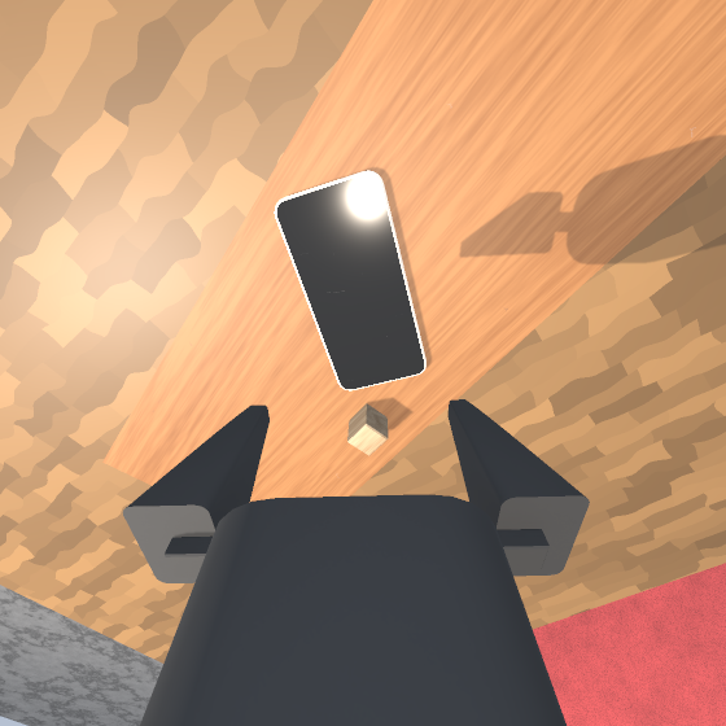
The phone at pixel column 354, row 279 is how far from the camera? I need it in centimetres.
Roughly 27.6 cm.
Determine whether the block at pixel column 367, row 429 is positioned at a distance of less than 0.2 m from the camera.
No.
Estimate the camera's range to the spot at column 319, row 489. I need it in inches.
Roughly 15.5 in.
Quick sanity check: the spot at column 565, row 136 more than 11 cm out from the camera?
Yes.
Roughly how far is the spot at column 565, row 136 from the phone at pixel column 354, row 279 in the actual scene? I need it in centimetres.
Roughly 16.3 cm.
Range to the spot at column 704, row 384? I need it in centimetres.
Roughly 32.3 cm.
